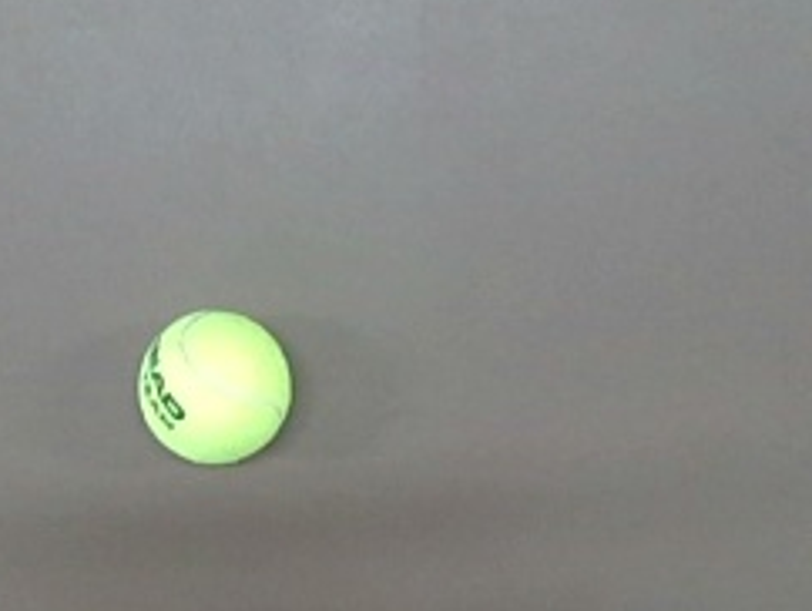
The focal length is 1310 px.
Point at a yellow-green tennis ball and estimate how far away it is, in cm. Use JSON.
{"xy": [216, 384], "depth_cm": 54.7}
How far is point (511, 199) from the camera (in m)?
0.595
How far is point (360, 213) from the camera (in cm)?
59.8
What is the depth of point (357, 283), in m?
0.600
